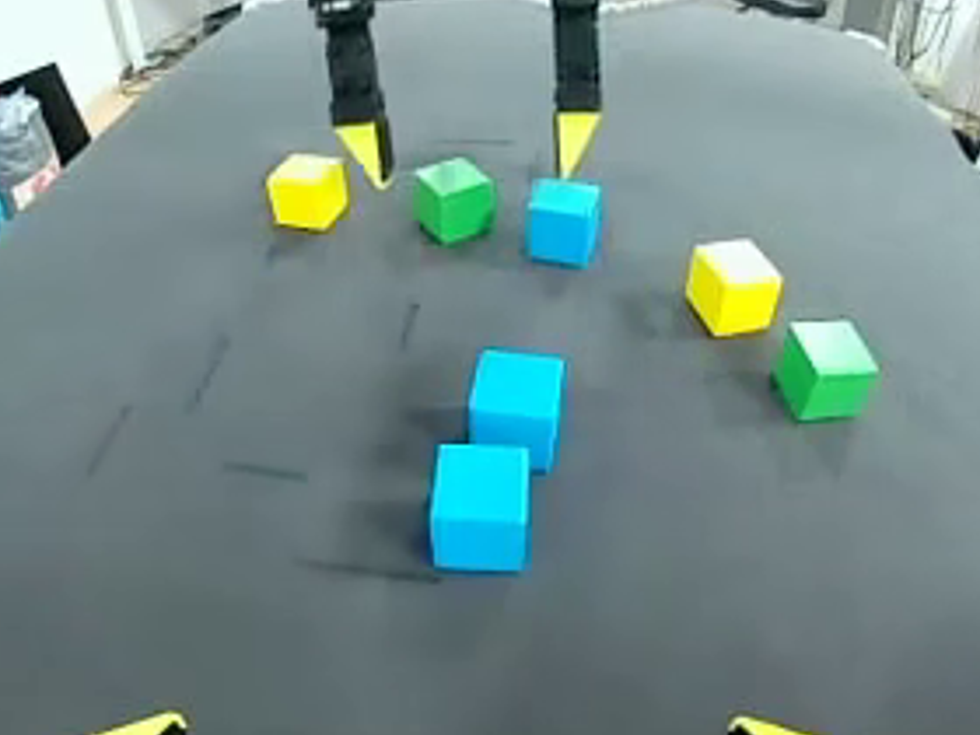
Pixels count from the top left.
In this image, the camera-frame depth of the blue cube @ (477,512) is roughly 8.9 in.
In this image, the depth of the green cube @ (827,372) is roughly 10.2 in.
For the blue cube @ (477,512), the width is 1.1 in.
